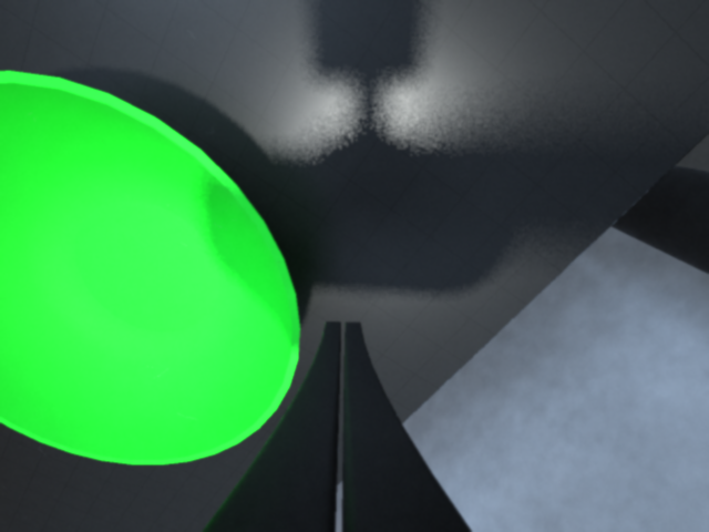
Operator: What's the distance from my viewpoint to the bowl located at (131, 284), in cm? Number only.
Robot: 17.8
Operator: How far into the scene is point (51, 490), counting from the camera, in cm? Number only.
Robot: 25.5
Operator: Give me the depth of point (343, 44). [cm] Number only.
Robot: 13.6
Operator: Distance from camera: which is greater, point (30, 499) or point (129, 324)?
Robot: point (30, 499)
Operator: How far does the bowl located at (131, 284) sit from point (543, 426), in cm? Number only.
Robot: 57.4
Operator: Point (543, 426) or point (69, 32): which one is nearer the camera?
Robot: point (69, 32)
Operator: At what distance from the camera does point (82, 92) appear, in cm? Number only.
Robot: 10.5
